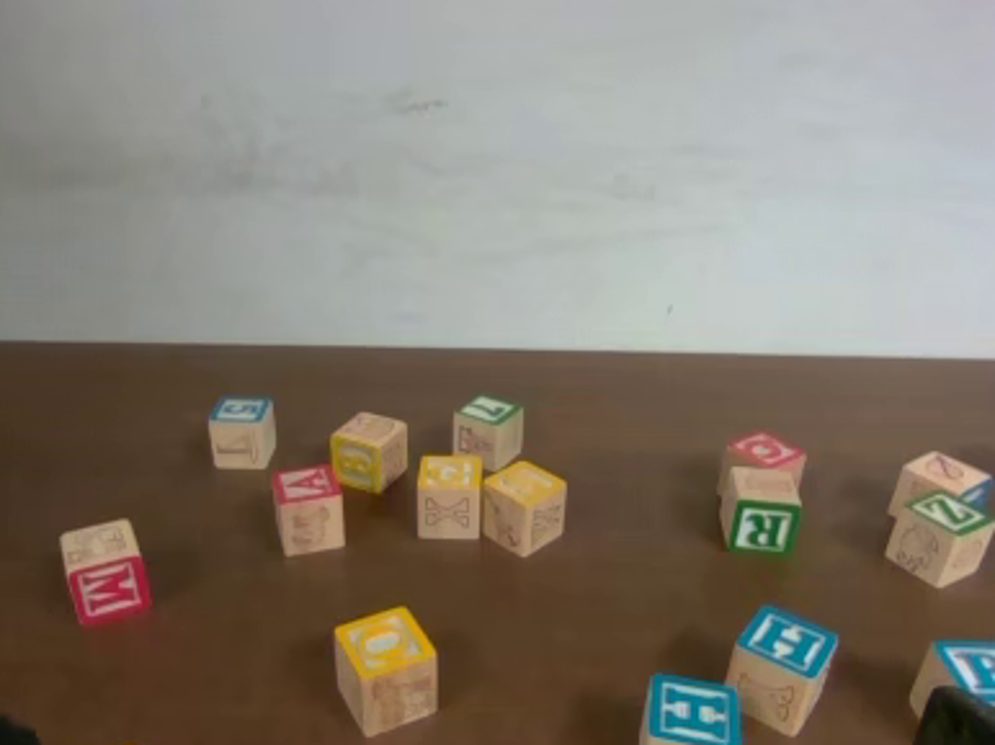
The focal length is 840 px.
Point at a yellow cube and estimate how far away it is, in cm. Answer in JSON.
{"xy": [527, 493], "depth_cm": 39.8}
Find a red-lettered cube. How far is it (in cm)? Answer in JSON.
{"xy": [106, 578], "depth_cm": 35.5}
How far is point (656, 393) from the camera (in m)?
0.56
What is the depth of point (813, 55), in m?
0.52
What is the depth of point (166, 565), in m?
0.40
